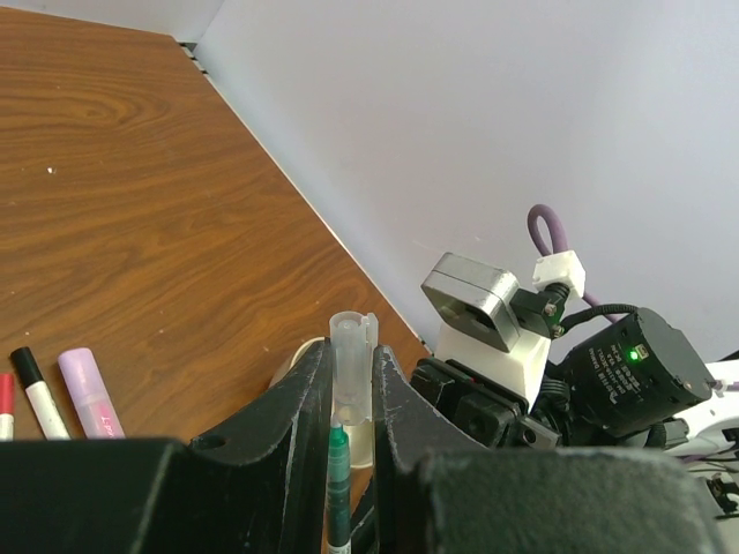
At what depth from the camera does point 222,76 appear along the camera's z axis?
81.0 cm

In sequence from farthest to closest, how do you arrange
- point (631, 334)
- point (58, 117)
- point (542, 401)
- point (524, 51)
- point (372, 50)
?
point (372, 50) → point (524, 51) → point (58, 117) → point (542, 401) → point (631, 334)

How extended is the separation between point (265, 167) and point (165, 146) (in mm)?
168

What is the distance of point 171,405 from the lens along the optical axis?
399mm

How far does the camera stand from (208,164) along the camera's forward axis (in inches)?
24.39

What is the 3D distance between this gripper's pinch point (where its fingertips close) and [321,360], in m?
0.025

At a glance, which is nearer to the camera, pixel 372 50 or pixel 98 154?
pixel 98 154

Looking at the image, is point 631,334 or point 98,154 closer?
point 631,334

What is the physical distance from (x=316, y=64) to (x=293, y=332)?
18.01 inches

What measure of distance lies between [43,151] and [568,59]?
637 millimetres

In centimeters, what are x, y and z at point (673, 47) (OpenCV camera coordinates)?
(37.1, -29.1, 55.7)

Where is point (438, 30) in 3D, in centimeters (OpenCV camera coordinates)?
(8.9, -36.5, 65.2)

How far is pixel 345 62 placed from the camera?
28.30 inches

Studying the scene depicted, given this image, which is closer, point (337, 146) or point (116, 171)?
point (116, 171)

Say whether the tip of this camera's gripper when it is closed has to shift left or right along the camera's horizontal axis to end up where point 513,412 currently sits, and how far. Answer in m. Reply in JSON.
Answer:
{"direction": "right", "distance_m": 0.070}

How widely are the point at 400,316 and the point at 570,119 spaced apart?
1.293 ft

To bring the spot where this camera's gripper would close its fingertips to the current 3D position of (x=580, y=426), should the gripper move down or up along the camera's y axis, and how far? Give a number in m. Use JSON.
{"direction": "down", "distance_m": 0.063}

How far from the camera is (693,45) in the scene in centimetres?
54.9

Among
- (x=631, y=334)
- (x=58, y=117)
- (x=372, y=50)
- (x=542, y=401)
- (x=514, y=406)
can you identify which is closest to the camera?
(x=514, y=406)

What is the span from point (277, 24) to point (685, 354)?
0.757m

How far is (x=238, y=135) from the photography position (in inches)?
28.08

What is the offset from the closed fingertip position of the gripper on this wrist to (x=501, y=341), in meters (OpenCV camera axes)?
(0.066, 0.004, 0.060)

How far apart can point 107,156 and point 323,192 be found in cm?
37.2

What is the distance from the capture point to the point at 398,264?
0.803m

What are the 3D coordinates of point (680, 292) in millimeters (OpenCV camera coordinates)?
(441, 17, 647)

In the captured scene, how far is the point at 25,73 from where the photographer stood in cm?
48.5

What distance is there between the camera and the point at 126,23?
65.6cm
